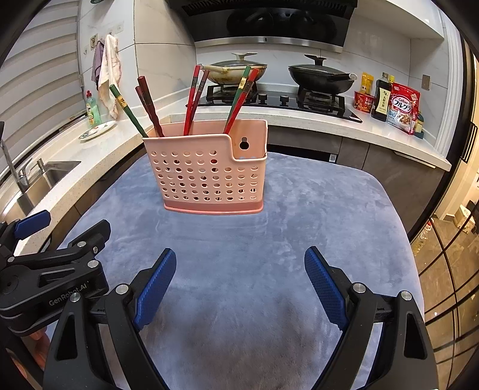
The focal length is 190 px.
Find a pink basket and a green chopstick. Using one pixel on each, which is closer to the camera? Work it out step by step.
Pink basket: pixel (208, 171), depth ≈ 26.6 cm
Green chopstick: pixel (113, 88), depth ≈ 16.1 cm
Compare the depths: 16.1 < 26.6
Closer: green chopstick
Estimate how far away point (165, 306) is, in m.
0.20
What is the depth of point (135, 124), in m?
0.21
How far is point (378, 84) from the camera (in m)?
0.59
